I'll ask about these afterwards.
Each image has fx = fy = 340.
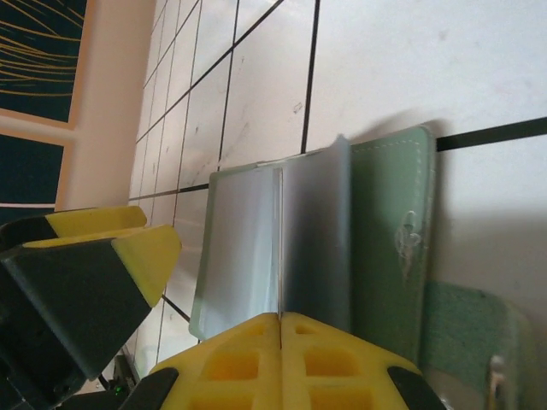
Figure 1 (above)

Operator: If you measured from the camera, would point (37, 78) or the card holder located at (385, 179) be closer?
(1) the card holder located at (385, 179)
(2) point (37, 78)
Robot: (1)
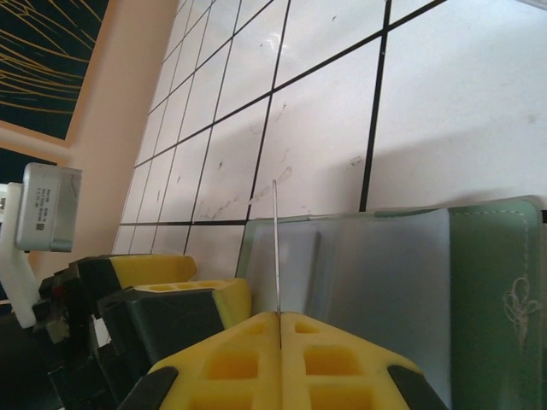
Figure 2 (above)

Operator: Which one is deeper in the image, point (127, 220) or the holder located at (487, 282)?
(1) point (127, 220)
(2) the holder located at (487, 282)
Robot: (1)
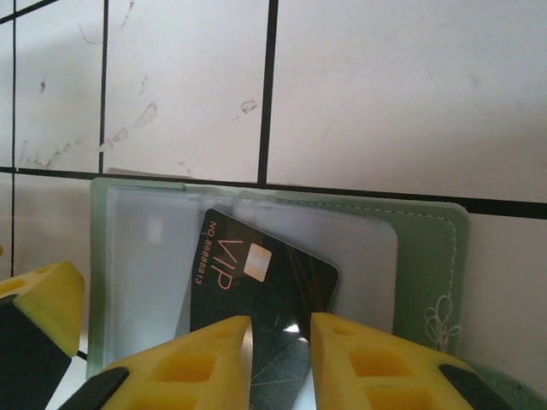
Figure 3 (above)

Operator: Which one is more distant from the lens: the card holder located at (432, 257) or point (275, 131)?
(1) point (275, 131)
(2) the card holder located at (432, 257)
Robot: (1)
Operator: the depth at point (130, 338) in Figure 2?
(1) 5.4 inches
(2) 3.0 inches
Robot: (1)
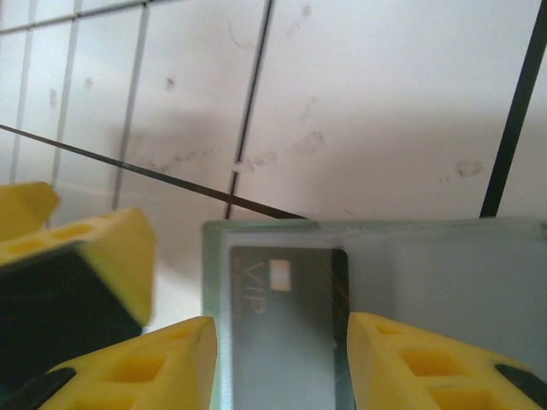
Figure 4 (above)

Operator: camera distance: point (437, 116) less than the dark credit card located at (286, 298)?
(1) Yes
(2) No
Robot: (1)
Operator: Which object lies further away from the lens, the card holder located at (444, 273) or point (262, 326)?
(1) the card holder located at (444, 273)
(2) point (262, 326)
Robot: (2)
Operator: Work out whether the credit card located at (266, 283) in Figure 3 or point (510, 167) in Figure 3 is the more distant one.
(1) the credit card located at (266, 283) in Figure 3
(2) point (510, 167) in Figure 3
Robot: (1)
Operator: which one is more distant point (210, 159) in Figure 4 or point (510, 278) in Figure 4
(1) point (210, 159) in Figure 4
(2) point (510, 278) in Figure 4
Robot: (1)
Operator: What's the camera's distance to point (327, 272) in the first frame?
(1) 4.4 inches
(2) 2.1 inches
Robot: (1)
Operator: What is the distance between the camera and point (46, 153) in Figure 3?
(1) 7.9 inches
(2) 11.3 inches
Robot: (1)
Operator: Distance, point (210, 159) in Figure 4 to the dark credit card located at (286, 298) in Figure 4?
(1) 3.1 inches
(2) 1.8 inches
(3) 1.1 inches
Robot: (1)
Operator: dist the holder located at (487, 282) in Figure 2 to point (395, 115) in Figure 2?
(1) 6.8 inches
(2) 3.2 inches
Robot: (2)
